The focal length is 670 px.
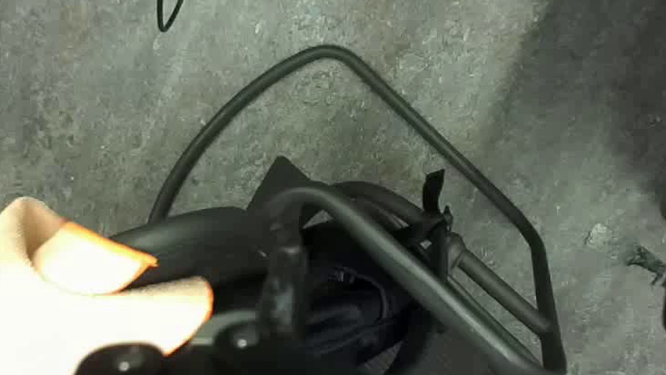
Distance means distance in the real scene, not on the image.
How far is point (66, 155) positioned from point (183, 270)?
1021mm

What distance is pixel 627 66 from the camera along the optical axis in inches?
46.32

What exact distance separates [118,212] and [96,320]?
1.039 m

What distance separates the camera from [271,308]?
12.7cm

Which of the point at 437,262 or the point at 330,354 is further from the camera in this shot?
the point at 437,262

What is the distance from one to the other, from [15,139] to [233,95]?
0.464m

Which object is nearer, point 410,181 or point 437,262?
point 437,262

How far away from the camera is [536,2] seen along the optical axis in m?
1.165

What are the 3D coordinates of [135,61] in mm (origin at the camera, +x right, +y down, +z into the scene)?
(-377, -242, 1289)

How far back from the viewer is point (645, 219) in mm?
1251

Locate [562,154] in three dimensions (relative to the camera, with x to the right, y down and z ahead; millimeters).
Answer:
(431, -61, 1236)

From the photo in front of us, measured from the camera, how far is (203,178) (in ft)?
4.374

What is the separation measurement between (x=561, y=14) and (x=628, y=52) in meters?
0.138

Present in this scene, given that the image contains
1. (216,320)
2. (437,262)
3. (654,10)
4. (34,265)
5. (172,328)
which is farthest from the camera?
(654,10)

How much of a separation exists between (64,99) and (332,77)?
1.755 feet

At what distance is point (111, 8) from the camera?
4.150 feet

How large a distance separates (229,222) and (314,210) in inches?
9.43

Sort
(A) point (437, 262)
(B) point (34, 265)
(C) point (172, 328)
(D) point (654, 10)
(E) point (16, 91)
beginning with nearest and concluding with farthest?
(B) point (34, 265) < (C) point (172, 328) < (A) point (437, 262) < (D) point (654, 10) < (E) point (16, 91)

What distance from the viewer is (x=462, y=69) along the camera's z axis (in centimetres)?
121.5

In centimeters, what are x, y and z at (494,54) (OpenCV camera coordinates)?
(29.3, -24.2, 119.9)

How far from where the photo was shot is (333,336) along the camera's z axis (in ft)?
2.032

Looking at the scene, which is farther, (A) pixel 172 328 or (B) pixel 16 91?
(B) pixel 16 91

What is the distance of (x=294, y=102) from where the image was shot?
1.269 meters
